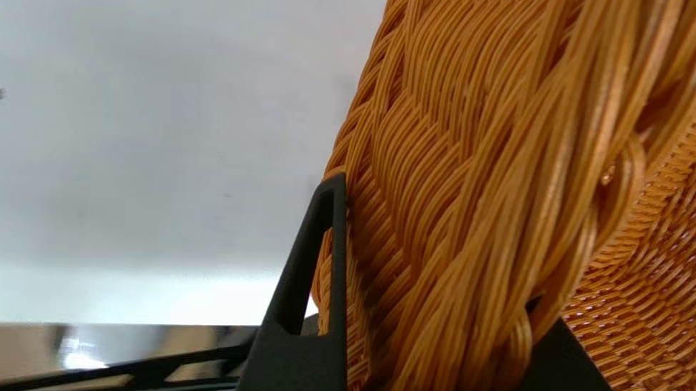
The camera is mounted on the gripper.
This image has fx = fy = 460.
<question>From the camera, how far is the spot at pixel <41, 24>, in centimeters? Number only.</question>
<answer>18.5</answer>
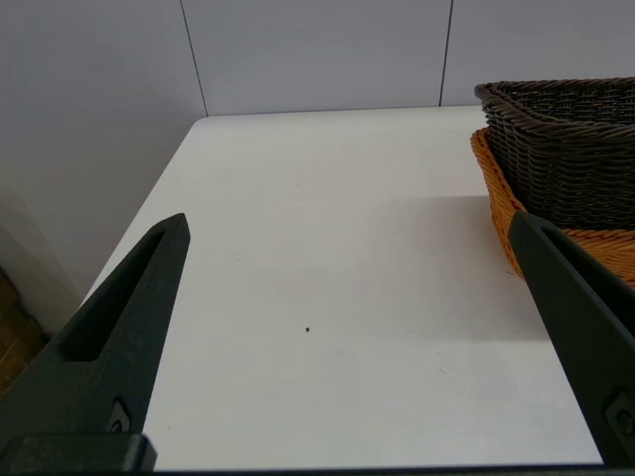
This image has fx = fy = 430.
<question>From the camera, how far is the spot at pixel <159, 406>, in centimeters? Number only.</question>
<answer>31.9</answer>
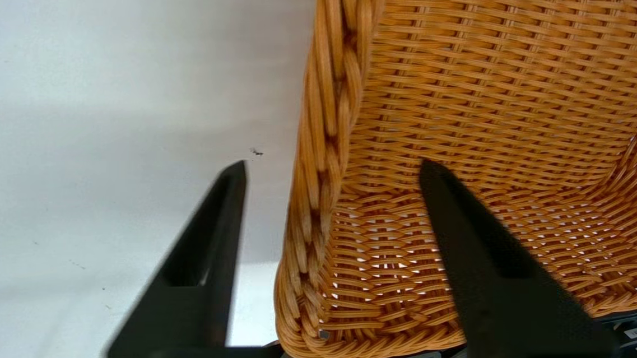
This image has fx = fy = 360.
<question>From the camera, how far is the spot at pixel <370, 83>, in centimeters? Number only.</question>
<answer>17.1</answer>
